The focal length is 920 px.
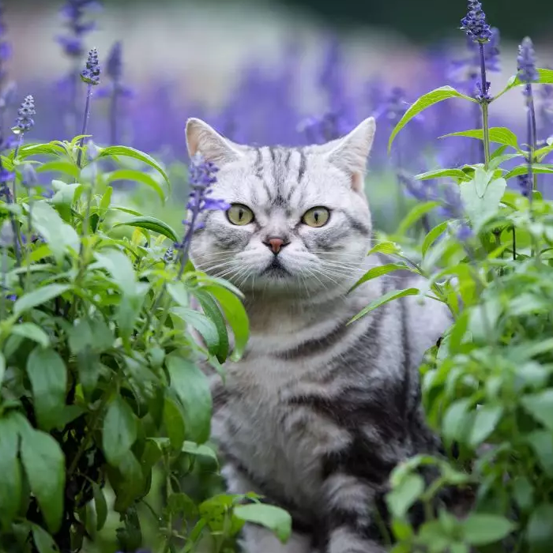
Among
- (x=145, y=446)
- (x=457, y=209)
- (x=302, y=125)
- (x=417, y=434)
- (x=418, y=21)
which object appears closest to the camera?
(x=457, y=209)

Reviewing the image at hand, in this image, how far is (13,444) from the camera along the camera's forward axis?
1886mm

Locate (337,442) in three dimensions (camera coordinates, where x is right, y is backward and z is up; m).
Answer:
(0.18, -2.70, -0.49)

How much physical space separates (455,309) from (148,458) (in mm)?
854

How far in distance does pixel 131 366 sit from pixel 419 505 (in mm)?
1106

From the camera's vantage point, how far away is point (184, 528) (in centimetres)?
273

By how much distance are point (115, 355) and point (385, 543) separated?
1059 millimetres

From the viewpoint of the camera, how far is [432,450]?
2.78 meters

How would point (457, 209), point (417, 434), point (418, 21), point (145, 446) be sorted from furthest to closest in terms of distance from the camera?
point (418, 21), point (417, 434), point (145, 446), point (457, 209)

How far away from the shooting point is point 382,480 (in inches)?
106

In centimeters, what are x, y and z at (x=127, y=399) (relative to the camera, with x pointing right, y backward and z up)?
(-36, -221, -29)

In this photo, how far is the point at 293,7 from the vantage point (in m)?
10.5

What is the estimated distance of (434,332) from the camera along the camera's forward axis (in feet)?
9.71

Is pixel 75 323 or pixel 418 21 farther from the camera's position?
pixel 418 21

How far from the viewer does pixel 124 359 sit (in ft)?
6.80

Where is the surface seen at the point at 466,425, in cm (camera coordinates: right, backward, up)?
(38, -184, -30)

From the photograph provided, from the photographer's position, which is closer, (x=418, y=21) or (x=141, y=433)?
(x=141, y=433)

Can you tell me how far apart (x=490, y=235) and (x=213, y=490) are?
159 cm

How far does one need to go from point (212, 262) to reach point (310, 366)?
0.45 meters

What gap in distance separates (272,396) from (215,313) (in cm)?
57

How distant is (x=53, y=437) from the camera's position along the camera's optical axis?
84.9 inches

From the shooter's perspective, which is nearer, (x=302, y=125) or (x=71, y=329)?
(x=71, y=329)

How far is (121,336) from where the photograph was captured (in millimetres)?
2102
